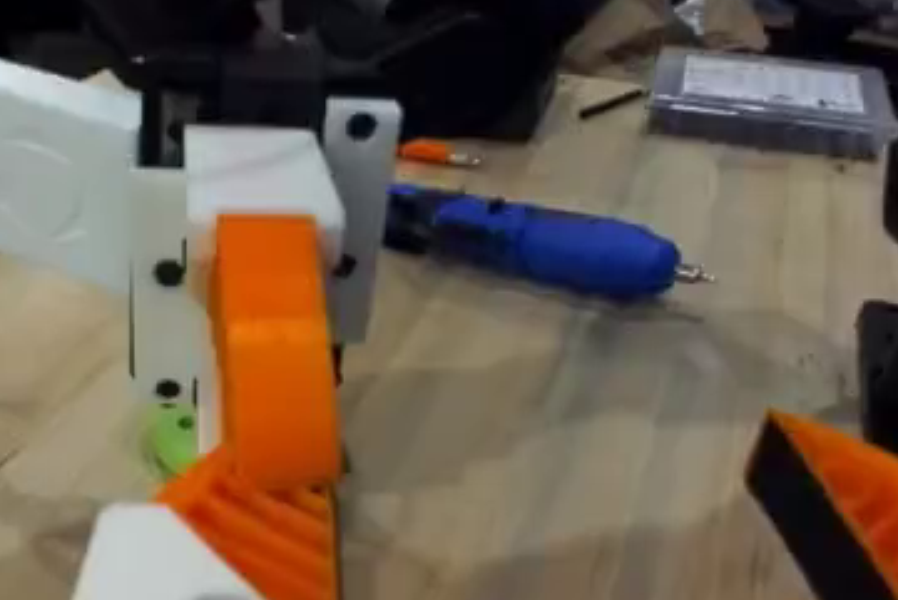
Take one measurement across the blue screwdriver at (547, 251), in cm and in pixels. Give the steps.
True size ≈ 4.4 cm
Opposite edges: (542, 281), (556, 211)
Size in pixels = √((556 - 542)² + (281 - 211)²) = 71 px
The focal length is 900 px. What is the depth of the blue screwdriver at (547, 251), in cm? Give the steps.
Depth = focal length × true size / size in pixels = 900 × 4.4 / 71 = 55.8 cm
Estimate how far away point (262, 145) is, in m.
0.204
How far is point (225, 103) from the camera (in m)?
0.221
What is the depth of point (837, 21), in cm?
141.9
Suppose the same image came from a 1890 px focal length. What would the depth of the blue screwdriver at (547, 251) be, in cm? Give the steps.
Depth = focal length × true size / size in pixels = 1890 × 4.4 / 71 = 117.1 cm
